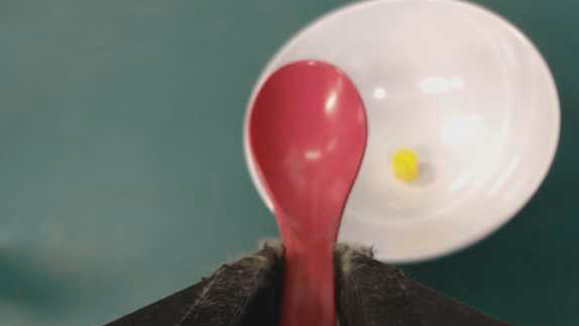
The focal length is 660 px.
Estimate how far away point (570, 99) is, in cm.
38.5
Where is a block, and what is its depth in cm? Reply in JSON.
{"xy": [406, 164], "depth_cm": 35.1}
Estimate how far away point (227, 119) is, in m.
0.42
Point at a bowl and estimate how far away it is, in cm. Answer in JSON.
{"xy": [474, 123], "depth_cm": 36.2}
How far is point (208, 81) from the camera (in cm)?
43.9
